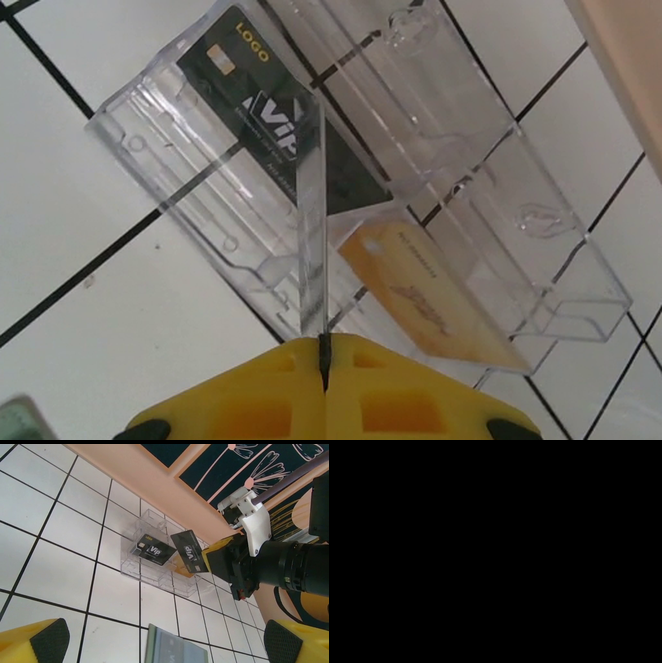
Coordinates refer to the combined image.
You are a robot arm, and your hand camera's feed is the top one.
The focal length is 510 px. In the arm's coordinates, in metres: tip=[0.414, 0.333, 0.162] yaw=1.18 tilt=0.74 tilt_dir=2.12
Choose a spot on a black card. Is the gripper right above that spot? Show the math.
Black card: pixel (239, 83)
Where the gripper would land: (164, 292)
Offset right in the picture ≈ 0.015 m
Offset up in the picture ≈ 0.080 m
Picture right, in the arm's axes = (cos(yaw), sin(yaw)) = (cos(1.18), sin(1.18)) = (0.381, 0.925)
Picture up, in the arm's axes = (-sin(yaw), cos(yaw)) = (-0.925, 0.381)
Move = offset right × picture right + offset up × picture up = 0.015 × (0.381, 0.925) + 0.080 × (-0.925, 0.381) = (-0.068, 0.044) m
New position = tip + move = (0.414, 0.333) + (-0.068, 0.044) = (0.346, 0.377) m
Length of the move = √((-0.068)² + 0.044²) = 0.081 m
Lined up (within 0.02 m)? 0.081 ≥ 0.02, so no
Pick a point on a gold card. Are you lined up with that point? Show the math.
Gold card: pixel (418, 295)
Where the gripper would land: (164, 292)
Offset right in the picture ≈ 0.094 m
Offset up in the picture ≈ -0.003 m
Picture right, in the arm's axes = (cos(yaw), sin(yaw)) = (cos(1.18), sin(1.18)) = (0.381, 0.925)
Picture up, in the arm's axes = (-sin(yaw), cos(yaw)) = (-0.925, 0.381)
Move = offset right × picture right + offset up × picture up = 0.094 × (0.381, 0.925) + (-0.003) × (-0.925, 0.381) = (0.039, 0.086) m
New position = tip + move = (0.414, 0.333) + (0.039, 0.086) = (0.453, 0.419) m
Length of the move = √(0.039² + 0.086²) = 0.094 m
Lined up (within 0.02 m)? 0.094 ≥ 0.02, so no
